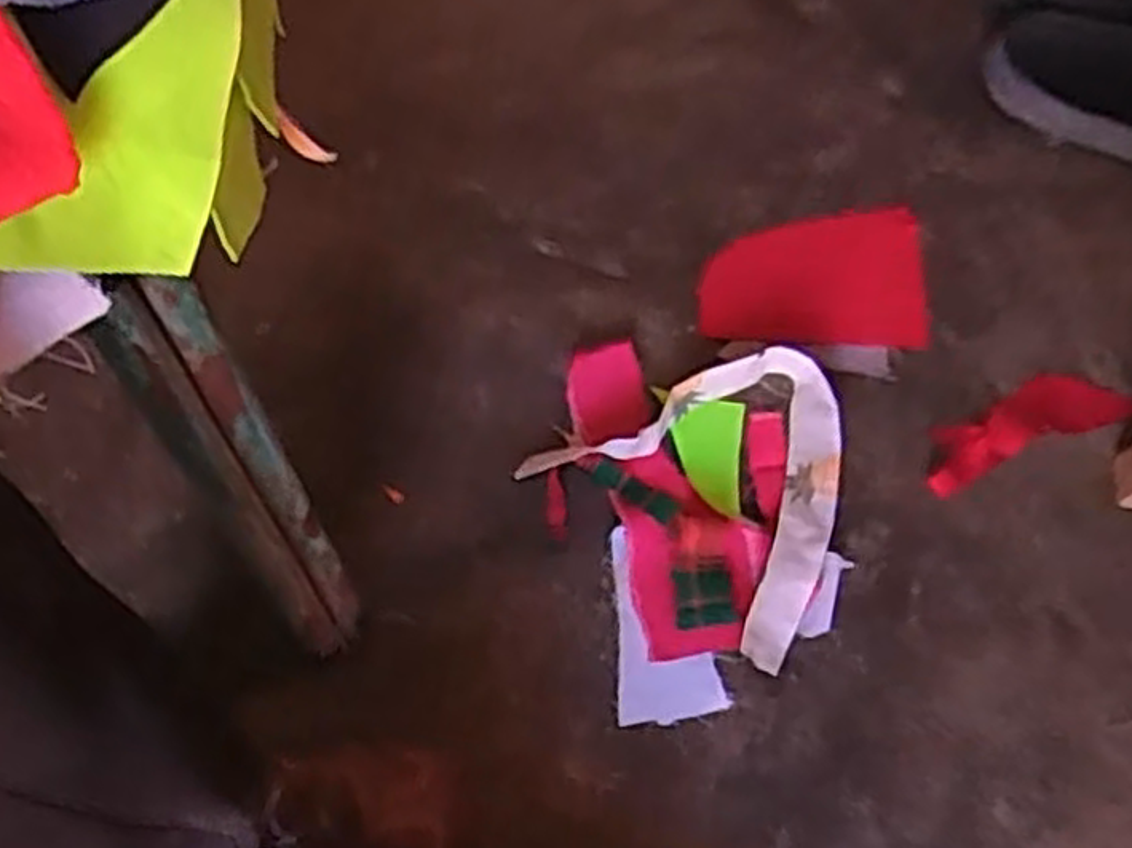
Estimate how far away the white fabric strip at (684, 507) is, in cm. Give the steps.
Opposite edges: (768, 346), (768, 676)
Physical span: about 20.1 cm
Apparent span = 676 - 346 = 330 px
Focal length: about 1120 px
Depth = focal length * physical span / apparent span = 1120 * 20.1 / 330 = 68.2 cm
